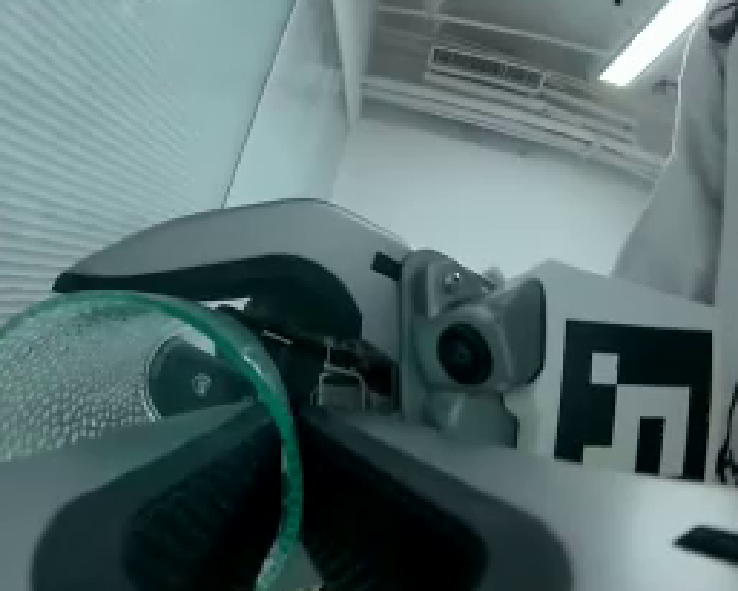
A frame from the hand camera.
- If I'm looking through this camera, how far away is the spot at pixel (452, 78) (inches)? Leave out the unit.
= 121.4
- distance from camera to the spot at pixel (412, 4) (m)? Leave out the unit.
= 2.842
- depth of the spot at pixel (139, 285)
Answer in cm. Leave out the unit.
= 11.8
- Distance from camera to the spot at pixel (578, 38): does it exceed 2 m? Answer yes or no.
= Yes
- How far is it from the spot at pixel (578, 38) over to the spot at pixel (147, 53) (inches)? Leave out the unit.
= 130.0
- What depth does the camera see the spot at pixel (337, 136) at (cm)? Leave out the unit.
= 283.1
